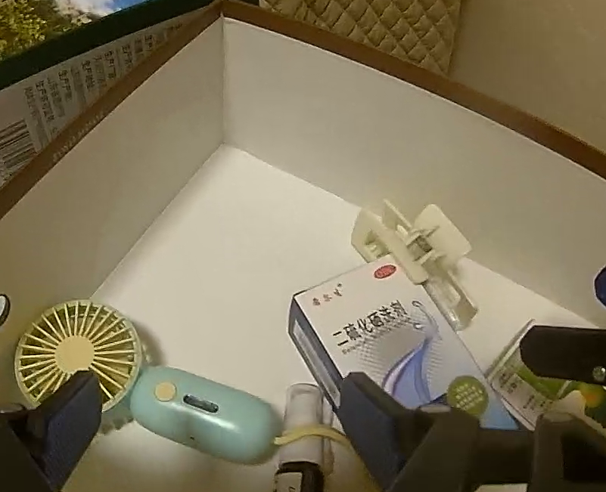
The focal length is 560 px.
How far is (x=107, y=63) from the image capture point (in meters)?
0.274

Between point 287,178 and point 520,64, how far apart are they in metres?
0.575

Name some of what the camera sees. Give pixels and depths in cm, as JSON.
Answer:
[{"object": "fan", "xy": [116, 370], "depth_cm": 24.0}]

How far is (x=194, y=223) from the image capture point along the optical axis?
335mm

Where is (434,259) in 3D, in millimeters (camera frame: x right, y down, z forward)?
(69, 7, 293)

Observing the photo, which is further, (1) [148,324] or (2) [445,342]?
(1) [148,324]

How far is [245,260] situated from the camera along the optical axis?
0.325 metres

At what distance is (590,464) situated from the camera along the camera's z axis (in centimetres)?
7.9

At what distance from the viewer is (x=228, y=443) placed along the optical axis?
0.235 m

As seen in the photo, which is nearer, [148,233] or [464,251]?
[464,251]

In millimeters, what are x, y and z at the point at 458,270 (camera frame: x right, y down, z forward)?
(96, 15, 339)

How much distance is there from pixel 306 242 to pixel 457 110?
0.121 metres

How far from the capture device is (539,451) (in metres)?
0.082

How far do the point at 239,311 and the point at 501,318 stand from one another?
155 mm

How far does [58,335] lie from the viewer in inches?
9.69

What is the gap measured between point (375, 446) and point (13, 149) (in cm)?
24.6

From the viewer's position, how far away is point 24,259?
224 millimetres

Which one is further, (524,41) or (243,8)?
(524,41)
